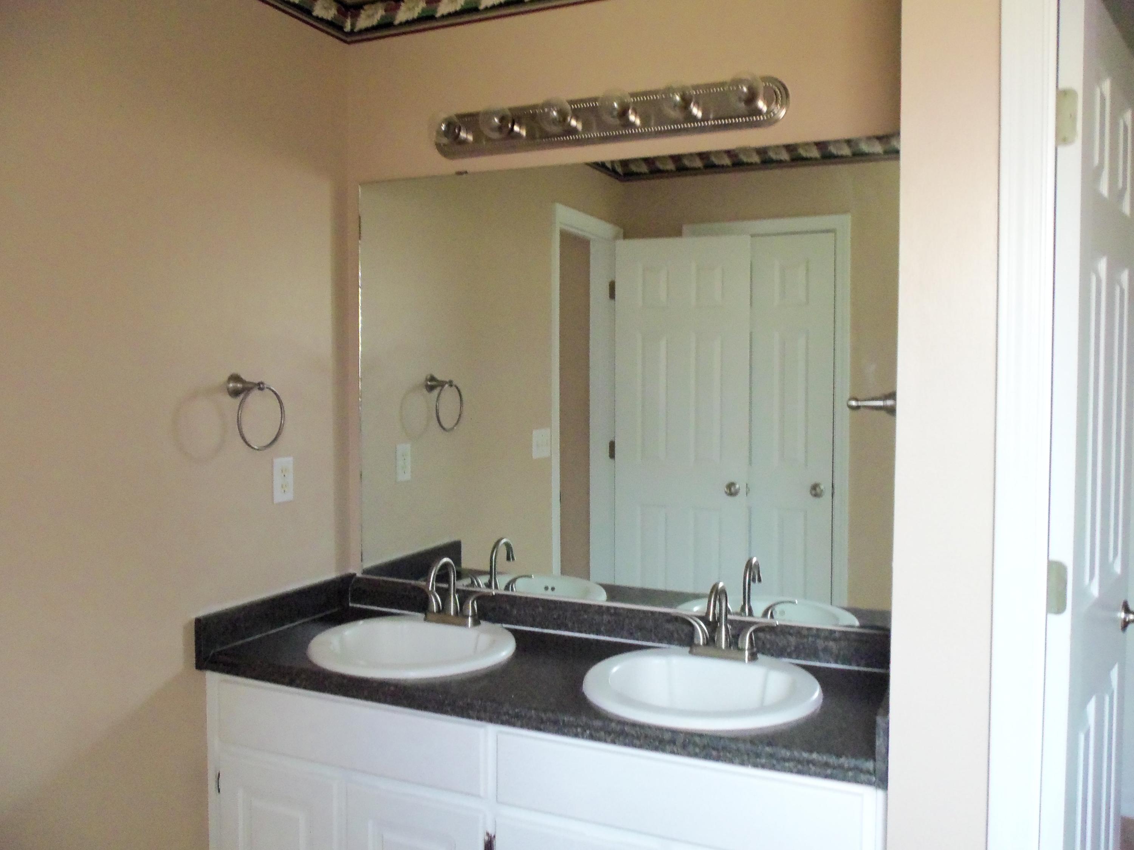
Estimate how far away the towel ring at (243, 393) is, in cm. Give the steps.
Edges: (235, 372), (258, 450)
True span ≈ 19.3 cm
Span in pixels = √((258 − 235)² + (450 − 372)²) = 81 px
Focal length ≈ 950 px
Distance = focal length × true span ÷ span in pixels = 950 × 19.3 ÷ 81 = 226.4 cm
